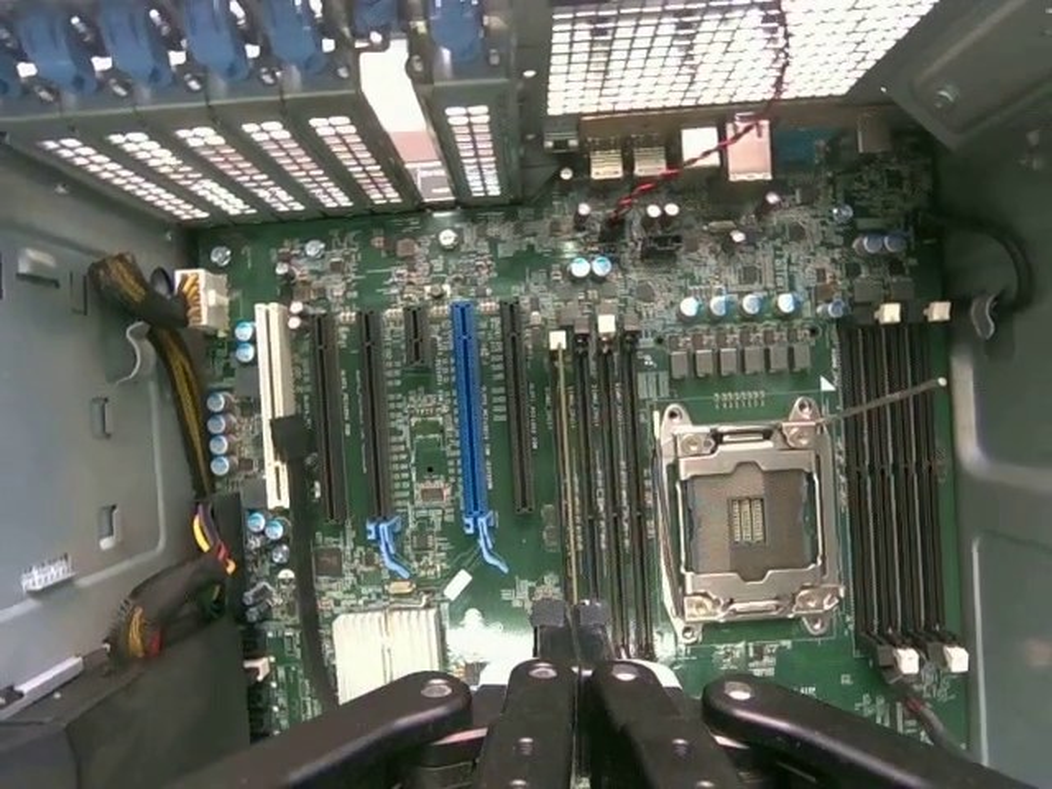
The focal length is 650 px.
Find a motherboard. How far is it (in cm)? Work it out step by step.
Position in the image: (567, 401)
Endpoints: (213, 466), (948, 431)
Size in pixels = sqrt((948 - 213)**2 + (466 - 431)**2) = 736 px
Real size ~ 31.7 cm
Distance = focal length * real size / size in pixels = 650 * 31.7 / 736 = 28.0 cm
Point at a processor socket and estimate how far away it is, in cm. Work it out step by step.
Position in the image: (747, 513)
Endpoints: (740, 425), (754, 618)
Size in pixels = sqrt((754 - 740)**2 + (618 - 425)**2) = 194 px
Real size ~ 8.3 cm
Distance = focal length * real size / size in pixels = 650 * 8.3 / 194 = 27.8 cm
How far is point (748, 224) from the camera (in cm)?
27.9
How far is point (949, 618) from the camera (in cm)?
27.7
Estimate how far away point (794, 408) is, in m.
0.277
